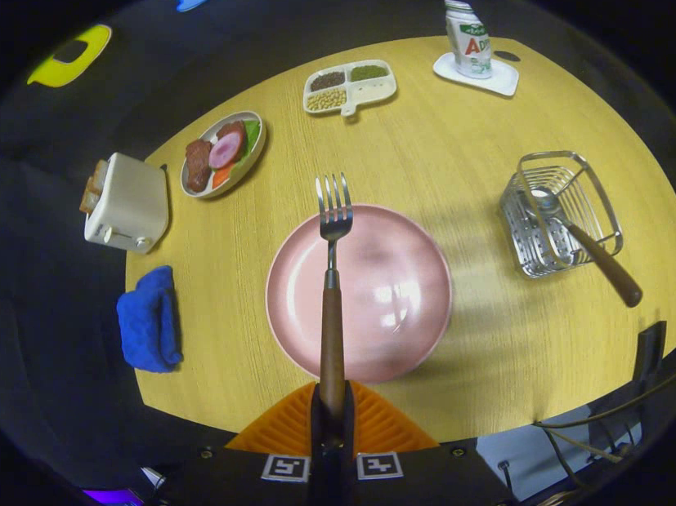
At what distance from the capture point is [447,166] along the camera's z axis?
28.0 cm

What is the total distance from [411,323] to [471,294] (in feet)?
0.224

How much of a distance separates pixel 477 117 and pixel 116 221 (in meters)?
0.573

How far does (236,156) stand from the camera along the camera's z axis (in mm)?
375

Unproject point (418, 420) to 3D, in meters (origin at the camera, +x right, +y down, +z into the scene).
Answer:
(0.085, 0.195, 0.207)

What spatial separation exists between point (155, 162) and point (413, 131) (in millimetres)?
668

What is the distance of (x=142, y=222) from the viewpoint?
36.2 centimetres

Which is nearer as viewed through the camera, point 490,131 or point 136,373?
point 490,131

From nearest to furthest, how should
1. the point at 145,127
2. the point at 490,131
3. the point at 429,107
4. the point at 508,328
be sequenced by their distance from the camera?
the point at 508,328, the point at 490,131, the point at 429,107, the point at 145,127

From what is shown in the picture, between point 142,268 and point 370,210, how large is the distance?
50.3 cm

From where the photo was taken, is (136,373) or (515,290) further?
(136,373)

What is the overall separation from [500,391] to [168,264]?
21.53 inches

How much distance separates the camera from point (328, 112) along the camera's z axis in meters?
0.371

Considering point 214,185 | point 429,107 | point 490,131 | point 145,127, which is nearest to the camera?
point 490,131

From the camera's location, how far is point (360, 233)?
0.941ft

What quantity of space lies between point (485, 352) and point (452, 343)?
1.45 inches

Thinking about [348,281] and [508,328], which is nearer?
[508,328]

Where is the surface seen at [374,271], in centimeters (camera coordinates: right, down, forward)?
(3.8, 2.2, 27.0)

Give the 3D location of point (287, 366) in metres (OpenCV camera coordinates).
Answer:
(-0.060, 0.152, 0.279)

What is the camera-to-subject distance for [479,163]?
266mm

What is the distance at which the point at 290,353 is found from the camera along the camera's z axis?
256 millimetres

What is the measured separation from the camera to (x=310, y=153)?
0.359 meters

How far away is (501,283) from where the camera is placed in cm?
22.2
